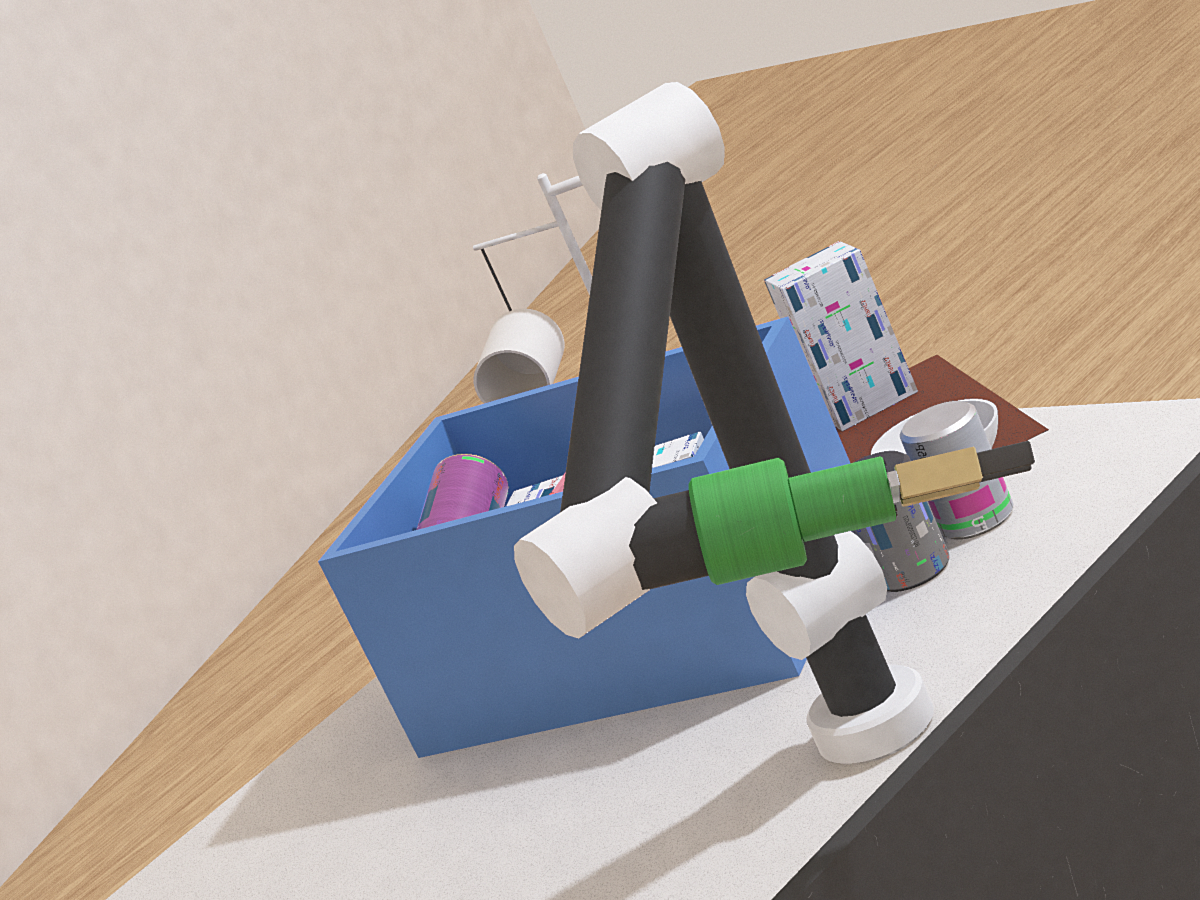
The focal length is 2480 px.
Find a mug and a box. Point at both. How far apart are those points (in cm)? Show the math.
Mug: pixel (518, 355), depth ≈ 270.7 cm
Box: pixel (843, 333), depth ≈ 262.3 cm
Difference in the image plane ≈ 34.8 cm
Depth difference = 270.7 - 262.3 = 8.4 cm
Straight-line distance = √(difference in the image plane² + depth difference²) = √(34.8² + 8.4²) = 35.8 cm
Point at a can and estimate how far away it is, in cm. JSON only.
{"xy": [949, 436], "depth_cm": 224.0}
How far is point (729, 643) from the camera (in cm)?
217.6
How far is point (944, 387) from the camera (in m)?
2.64
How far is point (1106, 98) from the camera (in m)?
6.52
